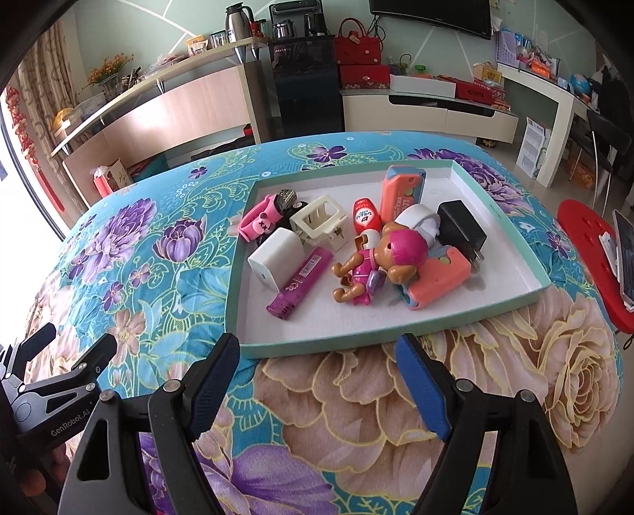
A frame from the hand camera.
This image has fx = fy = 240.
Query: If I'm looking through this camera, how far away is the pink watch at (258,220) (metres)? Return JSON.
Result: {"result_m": 0.215}
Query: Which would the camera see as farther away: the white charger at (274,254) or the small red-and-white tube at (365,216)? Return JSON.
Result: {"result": "small red-and-white tube"}
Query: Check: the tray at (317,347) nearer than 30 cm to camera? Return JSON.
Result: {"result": true}
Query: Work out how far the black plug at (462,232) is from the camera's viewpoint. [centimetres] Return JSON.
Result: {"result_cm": 18.9}
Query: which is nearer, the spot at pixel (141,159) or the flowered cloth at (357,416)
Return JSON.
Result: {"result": "flowered cloth at (357,416)"}
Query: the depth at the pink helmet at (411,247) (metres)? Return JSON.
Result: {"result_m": 0.164}
